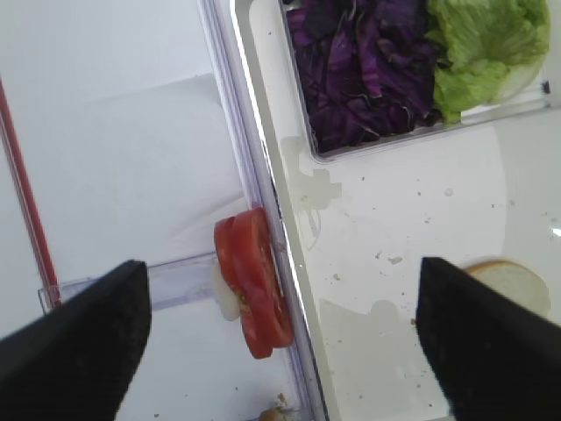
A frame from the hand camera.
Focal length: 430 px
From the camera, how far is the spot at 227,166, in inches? 12.6 inches from the camera.
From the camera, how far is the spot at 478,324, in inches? 3.5 inches from the camera.
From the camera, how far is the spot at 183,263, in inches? 12.9 inches from the camera.
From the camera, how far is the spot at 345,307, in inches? 13.0 inches from the camera.
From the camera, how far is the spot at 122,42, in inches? 12.2 inches from the camera.
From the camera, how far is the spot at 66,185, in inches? 12.6 inches from the camera.
